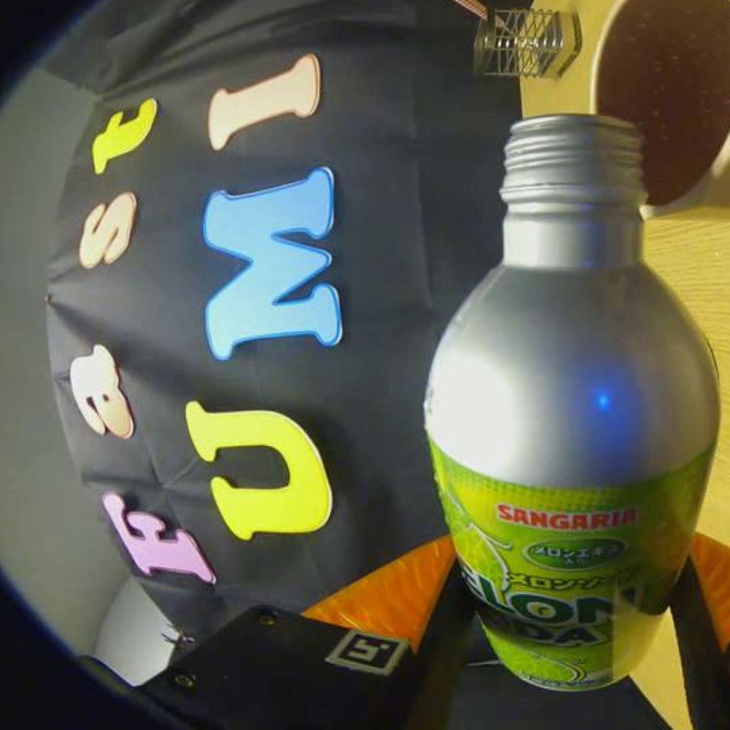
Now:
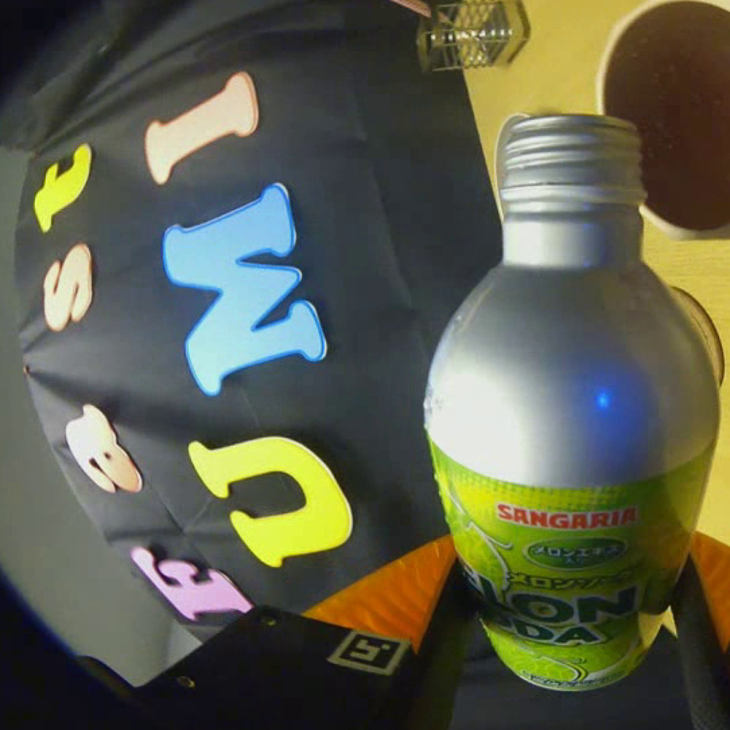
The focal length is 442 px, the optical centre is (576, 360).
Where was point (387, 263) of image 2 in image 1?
[416, 261]
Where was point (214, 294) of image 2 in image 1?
[244, 263]
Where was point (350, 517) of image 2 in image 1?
[330, 503]
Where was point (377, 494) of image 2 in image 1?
[363, 487]
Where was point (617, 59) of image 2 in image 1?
[613, 44]
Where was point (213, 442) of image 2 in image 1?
[211, 405]
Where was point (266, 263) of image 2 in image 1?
[299, 242]
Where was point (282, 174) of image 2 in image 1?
[330, 159]
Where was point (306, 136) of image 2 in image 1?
[360, 126]
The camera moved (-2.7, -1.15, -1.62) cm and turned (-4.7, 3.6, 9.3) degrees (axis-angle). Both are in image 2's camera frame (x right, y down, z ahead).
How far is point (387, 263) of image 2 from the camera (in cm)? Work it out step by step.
In image 1: (416, 261)
Lens distortion: too large to triangulate
Estimated depth ~ 65.8 cm
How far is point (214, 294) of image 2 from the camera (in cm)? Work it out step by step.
In image 1: (244, 263)
Lens distortion: too large to triangulate
Estimated depth ~ 56.7 cm
